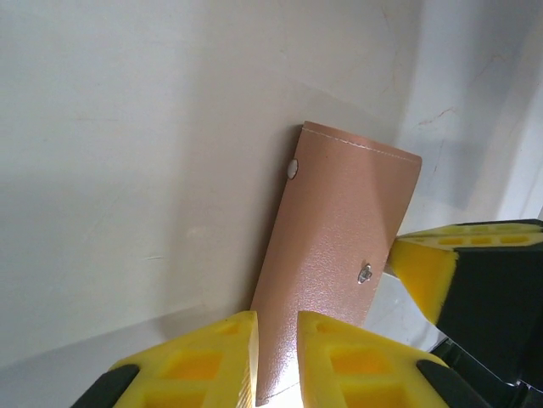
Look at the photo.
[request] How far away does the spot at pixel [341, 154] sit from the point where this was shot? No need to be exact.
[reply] Looks like 11 centimeters.
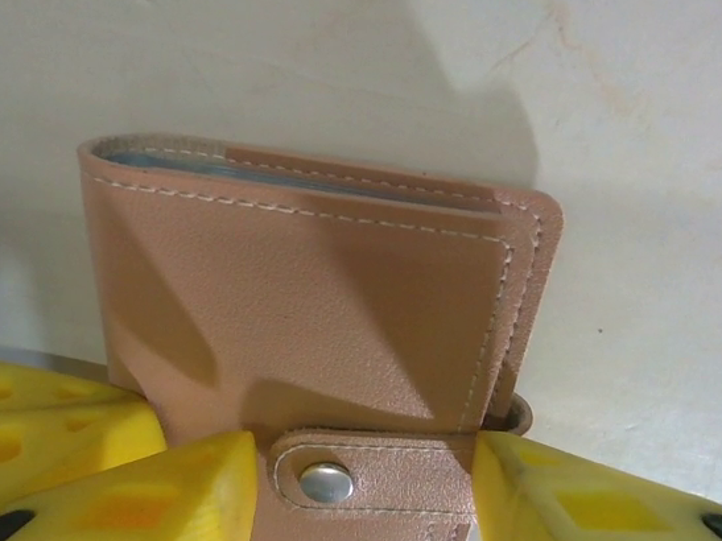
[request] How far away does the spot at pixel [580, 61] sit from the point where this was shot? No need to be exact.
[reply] Looks like 8 centimeters.
